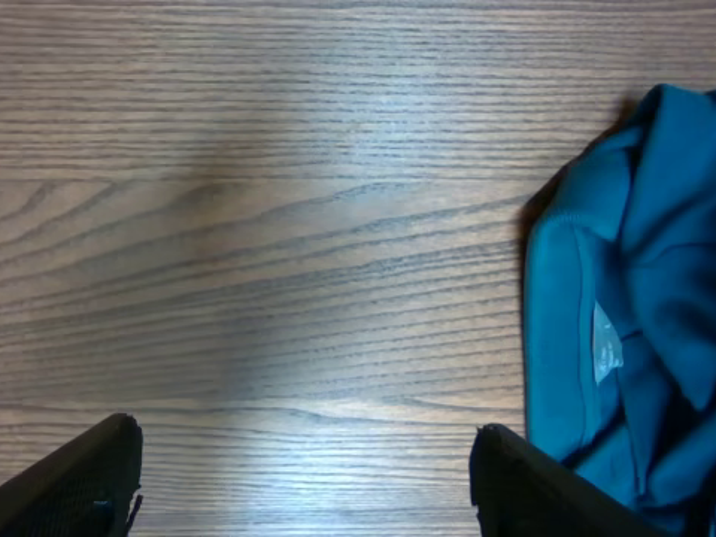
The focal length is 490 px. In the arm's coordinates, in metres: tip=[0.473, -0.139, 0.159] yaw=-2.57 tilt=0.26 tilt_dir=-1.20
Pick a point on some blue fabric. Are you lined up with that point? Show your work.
Blue fabric: pixel (658, 240)
Spot straight below the gripper: (293, 271)
Offset right in the picture ≈ 0.177 m
Offset up in the picture ≈ 0.020 m
Picture right, in the arm's axes = (cos(yaw), sin(yaw)) = (cos(-2.57), sin(-2.57)) = (-0.841, -0.541)
Picture up, in the arm's axes = (-sin(yaw), cos(yaw)) = (0.541, -0.841)
Move = offset right × picture right + offset up × picture up = 0.177 × (-0.841, -0.541) + 0.020 × (0.541, -0.841) = (-0.138, -0.113) m
New position = tip + move = (0.473, -0.139) + (-0.138, -0.113) = (0.335, -0.252) m
Distance to move = √((-0.138)² + (-0.113)²) = 0.178 m
Lined up (within 0.02 m)? 0.178 ≥ 0.02, so no
